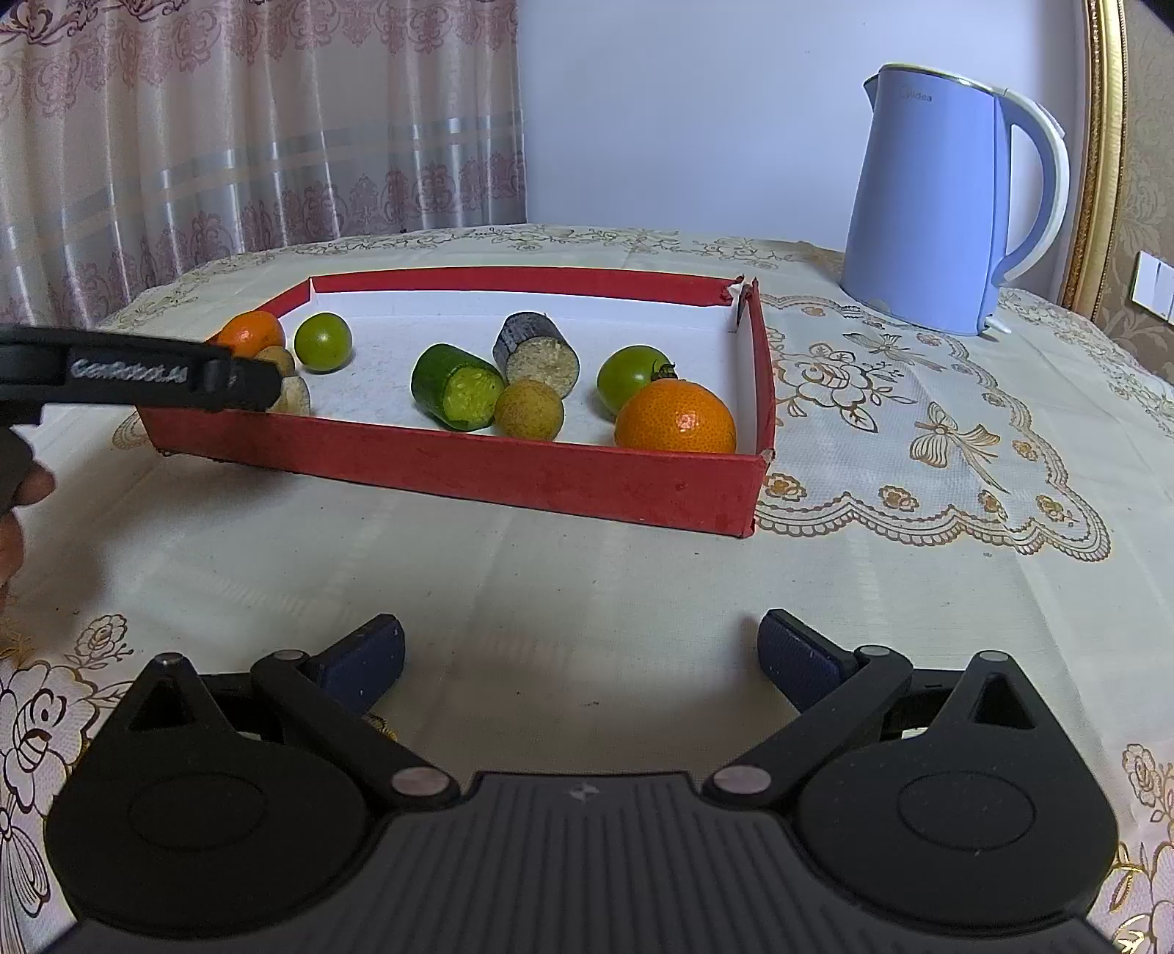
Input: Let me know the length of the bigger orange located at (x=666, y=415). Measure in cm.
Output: 3.9 centimetres
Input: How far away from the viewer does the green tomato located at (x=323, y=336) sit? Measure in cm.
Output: 27.9 centimetres
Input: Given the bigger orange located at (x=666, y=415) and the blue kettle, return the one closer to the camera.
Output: the bigger orange
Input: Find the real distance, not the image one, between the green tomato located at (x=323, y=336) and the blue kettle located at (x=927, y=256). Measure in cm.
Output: 45.3 centimetres
